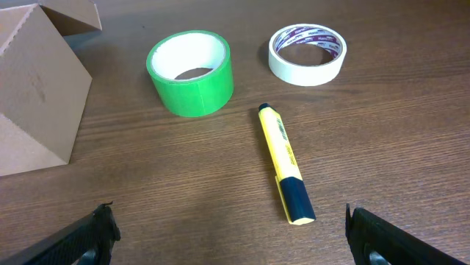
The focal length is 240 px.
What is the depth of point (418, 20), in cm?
33.7
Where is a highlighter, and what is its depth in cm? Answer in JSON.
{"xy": [294, 195], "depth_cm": 18.2}
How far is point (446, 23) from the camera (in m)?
0.327
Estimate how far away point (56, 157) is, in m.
0.231
